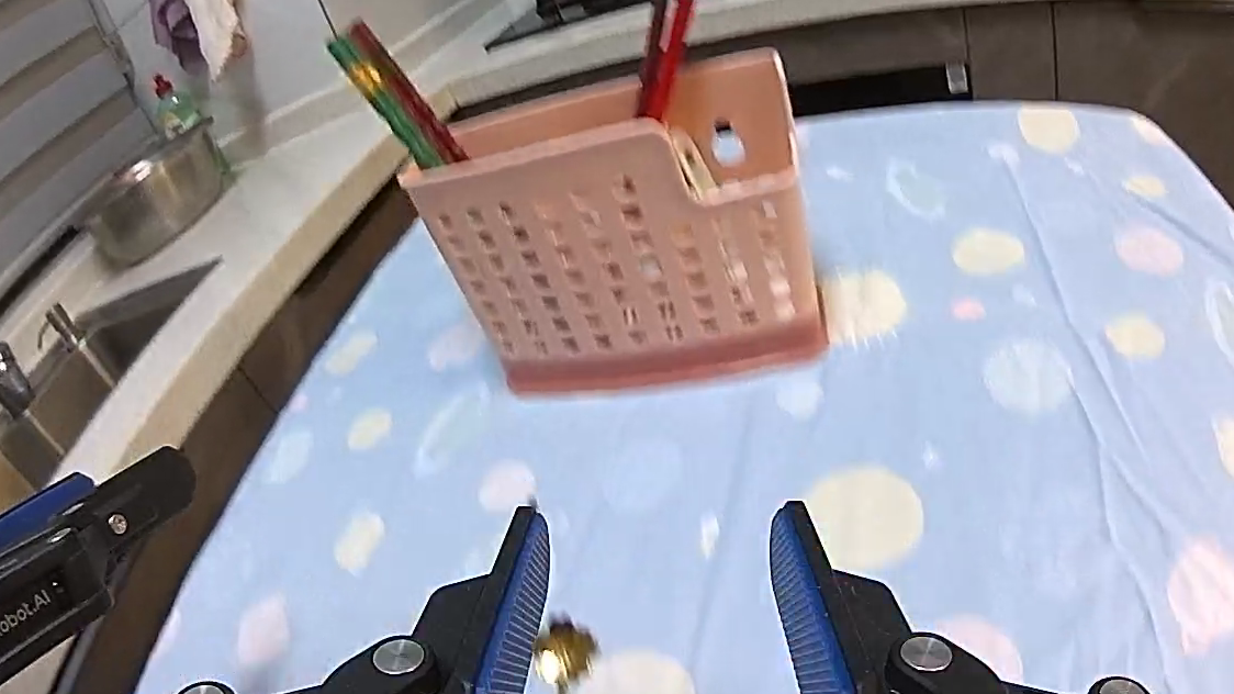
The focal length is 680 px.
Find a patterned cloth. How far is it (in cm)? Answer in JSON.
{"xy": [1072, 420], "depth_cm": 26.8}
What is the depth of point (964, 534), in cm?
24.9
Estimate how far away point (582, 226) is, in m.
0.30
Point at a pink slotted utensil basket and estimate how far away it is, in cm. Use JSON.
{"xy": [596, 271], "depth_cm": 31.9}
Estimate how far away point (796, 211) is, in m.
0.30
